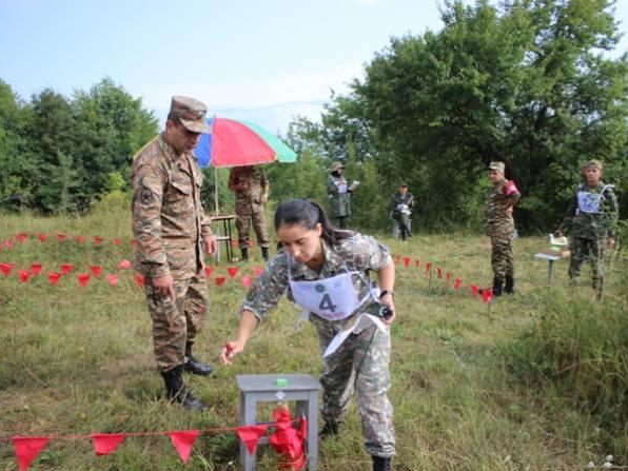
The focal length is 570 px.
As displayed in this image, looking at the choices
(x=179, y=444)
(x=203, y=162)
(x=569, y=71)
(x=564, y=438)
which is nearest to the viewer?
(x=179, y=444)

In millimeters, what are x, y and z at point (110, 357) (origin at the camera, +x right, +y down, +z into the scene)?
(-1664, 998, 4691)

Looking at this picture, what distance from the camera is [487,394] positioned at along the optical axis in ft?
12.6

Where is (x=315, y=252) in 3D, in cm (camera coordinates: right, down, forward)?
(1, 8, 276)

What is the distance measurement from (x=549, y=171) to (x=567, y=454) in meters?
15.5

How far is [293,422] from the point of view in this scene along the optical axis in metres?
2.97

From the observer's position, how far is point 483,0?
1706 centimetres

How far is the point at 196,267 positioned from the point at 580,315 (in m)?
2.84

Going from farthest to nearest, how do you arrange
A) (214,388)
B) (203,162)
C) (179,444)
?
(203,162)
(214,388)
(179,444)

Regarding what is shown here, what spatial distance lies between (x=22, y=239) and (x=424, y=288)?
6874 millimetres

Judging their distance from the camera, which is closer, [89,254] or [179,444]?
[179,444]

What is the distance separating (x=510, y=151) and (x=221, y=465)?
16.7 m

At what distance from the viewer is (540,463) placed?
308 cm

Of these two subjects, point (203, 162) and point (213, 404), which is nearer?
point (213, 404)

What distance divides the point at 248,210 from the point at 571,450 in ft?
22.0

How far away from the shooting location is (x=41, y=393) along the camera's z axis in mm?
3967

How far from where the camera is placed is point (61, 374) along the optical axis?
430cm

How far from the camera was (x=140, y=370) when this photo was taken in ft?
14.6

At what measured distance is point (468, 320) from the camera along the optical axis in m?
5.91

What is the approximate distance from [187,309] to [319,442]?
4.54ft

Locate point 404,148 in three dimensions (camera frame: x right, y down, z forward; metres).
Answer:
(3.01, -2.92, 18.97)

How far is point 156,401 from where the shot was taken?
143 inches

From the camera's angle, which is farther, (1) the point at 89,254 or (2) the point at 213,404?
(1) the point at 89,254
